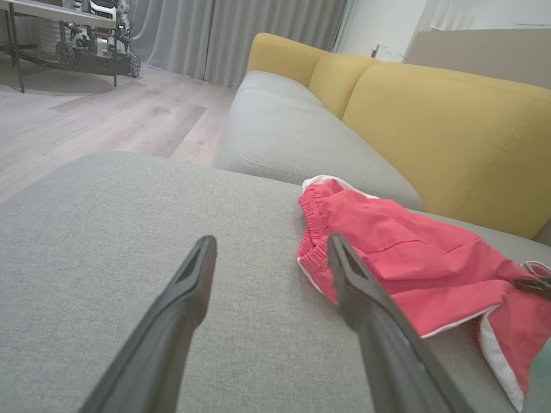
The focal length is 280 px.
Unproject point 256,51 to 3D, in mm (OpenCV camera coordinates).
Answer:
(-178, -1471, 2707)

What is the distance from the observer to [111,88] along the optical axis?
212.4 centimetres

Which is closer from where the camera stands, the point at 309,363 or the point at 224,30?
the point at 309,363

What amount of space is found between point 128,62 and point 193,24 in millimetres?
1151

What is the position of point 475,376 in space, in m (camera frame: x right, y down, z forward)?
(0.183, 0.155, 0.245)

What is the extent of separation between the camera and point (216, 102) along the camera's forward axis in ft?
8.558

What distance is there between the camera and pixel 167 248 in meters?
0.278

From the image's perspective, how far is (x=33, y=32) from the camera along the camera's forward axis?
2479 mm

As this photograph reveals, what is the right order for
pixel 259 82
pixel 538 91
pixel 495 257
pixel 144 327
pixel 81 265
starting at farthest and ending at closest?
1. pixel 259 82
2. pixel 538 91
3. pixel 495 257
4. pixel 81 265
5. pixel 144 327

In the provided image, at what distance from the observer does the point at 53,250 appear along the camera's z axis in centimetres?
24.6

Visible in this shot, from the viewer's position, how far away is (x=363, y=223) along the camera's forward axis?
1.061 feet

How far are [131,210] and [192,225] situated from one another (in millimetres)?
74

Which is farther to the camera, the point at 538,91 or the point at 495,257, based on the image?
the point at 538,91

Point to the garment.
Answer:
(407, 257)

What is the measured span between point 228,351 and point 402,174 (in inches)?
36.21

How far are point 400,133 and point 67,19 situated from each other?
1.927 meters

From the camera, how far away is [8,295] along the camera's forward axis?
0.656ft

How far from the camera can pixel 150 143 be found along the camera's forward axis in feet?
4.710
